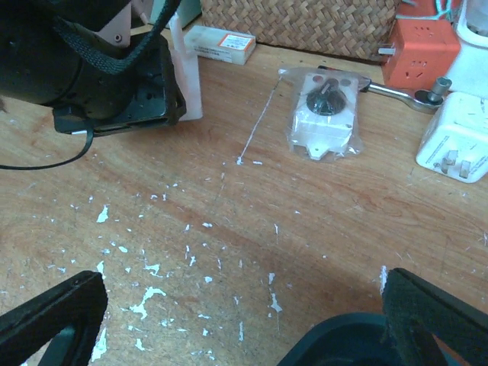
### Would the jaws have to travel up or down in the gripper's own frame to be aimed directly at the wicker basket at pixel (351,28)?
up

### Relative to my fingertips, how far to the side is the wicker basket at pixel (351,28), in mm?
right: 127

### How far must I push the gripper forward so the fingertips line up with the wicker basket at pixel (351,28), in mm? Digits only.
335

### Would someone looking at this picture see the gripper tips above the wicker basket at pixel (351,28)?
no

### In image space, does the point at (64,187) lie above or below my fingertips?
above

